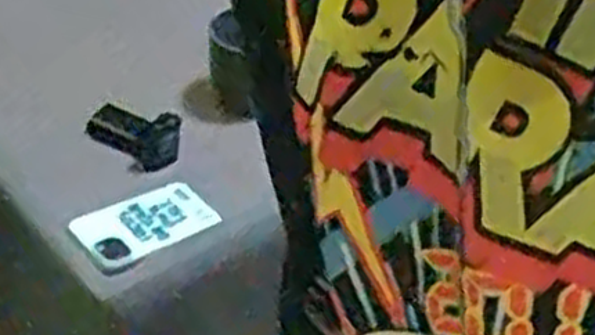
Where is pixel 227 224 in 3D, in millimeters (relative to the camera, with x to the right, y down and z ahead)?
(-71, 58, 1023)

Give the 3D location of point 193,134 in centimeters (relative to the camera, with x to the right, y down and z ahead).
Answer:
(-11.7, -3.6, 112.8)

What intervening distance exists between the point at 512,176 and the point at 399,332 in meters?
0.076

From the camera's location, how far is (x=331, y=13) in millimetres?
301

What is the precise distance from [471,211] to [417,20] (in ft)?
0.186

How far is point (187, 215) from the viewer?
1.030 m

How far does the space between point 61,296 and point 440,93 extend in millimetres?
1127

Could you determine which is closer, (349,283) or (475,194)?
(475,194)

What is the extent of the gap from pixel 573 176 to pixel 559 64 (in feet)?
0.100

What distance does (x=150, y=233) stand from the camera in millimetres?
999

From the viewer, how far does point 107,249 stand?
0.963 meters

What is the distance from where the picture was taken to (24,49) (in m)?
1.358

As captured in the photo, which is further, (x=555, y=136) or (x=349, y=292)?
(x=349, y=292)

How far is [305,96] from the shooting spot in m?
0.322

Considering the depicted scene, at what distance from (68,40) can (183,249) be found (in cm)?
53.2

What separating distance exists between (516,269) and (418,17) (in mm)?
75

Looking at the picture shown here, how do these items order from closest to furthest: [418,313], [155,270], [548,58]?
[548,58]
[418,313]
[155,270]

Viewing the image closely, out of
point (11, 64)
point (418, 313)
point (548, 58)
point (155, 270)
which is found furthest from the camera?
point (11, 64)

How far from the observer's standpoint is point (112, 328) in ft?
3.930

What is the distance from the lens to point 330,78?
0.307 metres

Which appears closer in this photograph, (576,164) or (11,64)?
(576,164)

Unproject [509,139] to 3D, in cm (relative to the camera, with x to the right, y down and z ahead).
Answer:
(5.6, -0.7, 27.2)

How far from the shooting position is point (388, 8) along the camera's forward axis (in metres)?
0.292
